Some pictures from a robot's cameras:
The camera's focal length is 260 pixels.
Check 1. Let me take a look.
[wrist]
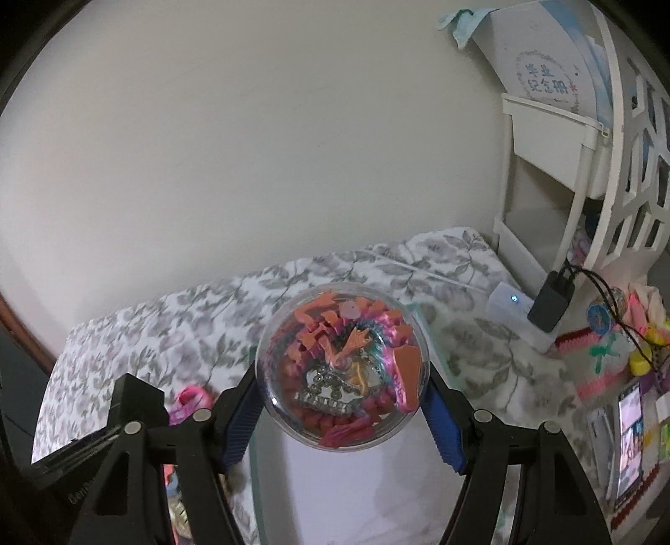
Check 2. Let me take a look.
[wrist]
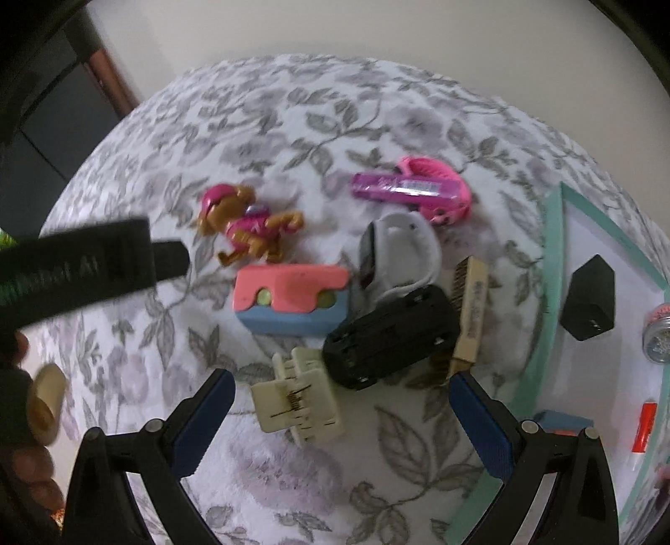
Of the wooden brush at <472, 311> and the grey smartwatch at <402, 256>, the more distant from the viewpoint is the grey smartwatch.
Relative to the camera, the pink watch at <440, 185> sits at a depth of 145 millimetres.
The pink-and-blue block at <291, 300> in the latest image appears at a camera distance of 144 millimetres.
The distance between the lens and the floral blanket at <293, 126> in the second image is 227 millimetres.
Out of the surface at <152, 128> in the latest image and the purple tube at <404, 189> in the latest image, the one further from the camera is the surface at <152, 128> in the latest image.
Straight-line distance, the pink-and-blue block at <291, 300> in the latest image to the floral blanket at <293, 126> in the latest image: 201 millimetres.
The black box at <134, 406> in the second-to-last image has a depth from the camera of 116 millimetres.
